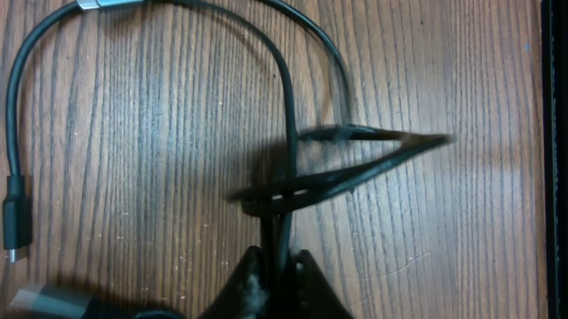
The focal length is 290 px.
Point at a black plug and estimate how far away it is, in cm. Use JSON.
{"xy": [16, 205], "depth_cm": 13.8}
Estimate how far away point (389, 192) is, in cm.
19.3
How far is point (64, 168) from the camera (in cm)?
14.9
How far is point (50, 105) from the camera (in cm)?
14.8
